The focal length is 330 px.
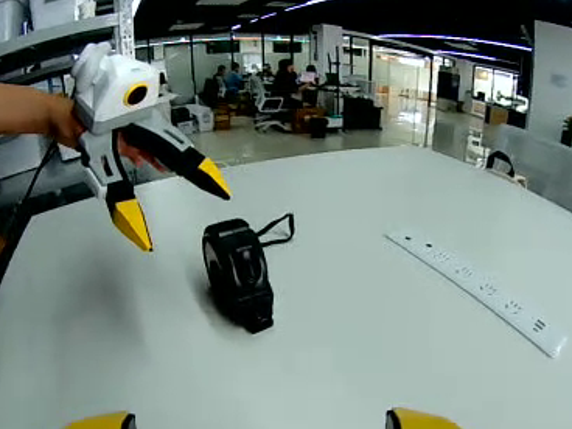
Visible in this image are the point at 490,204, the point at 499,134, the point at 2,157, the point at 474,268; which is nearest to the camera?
the point at 474,268

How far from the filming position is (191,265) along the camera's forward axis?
1.305ft

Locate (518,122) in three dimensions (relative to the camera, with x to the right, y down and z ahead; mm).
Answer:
(3802, -1650, 4264)

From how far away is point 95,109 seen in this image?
0.811ft

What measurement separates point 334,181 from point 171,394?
0.547 metres

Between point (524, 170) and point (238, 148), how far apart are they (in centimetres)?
336.9

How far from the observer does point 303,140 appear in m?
4.177

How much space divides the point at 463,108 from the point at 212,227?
6.538m

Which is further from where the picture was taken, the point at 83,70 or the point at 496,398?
the point at 83,70

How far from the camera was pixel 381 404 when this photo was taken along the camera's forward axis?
21.8 centimetres

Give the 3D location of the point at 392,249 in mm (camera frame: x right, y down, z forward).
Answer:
(148, 45, 437)

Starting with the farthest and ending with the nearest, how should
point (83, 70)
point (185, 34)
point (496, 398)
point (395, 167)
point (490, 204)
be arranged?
point (185, 34) > point (395, 167) > point (490, 204) > point (83, 70) > point (496, 398)

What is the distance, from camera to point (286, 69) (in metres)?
5.183

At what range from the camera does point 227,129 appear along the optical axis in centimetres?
488.8

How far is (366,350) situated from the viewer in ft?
0.894

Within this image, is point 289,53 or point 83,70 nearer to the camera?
point 83,70

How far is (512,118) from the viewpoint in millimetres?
4395

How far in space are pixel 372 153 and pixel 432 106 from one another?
545.9 centimetres

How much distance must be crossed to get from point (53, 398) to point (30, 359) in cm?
6.7

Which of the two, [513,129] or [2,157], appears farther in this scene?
[2,157]

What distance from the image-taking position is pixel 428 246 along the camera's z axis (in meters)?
0.442

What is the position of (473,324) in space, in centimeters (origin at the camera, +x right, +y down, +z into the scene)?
(20.3, 11.0, 29.7)

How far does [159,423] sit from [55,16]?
1.458m
